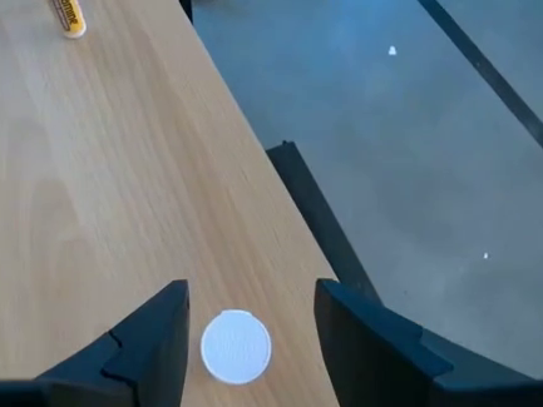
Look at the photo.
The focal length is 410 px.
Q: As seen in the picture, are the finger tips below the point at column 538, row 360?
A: no
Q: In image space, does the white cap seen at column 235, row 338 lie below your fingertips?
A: yes
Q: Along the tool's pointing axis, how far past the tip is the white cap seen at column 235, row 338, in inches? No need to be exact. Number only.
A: 1
